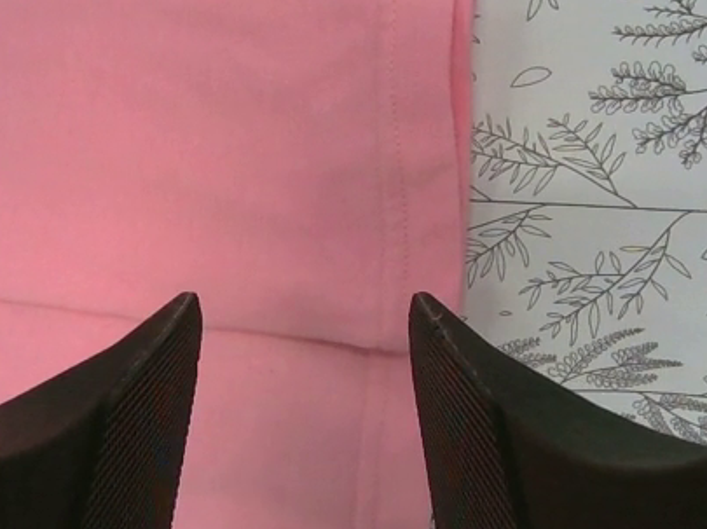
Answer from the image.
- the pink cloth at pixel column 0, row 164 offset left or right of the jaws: left 4.3 inches
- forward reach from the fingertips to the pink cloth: 3.5 inches
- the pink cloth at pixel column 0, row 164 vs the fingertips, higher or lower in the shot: higher
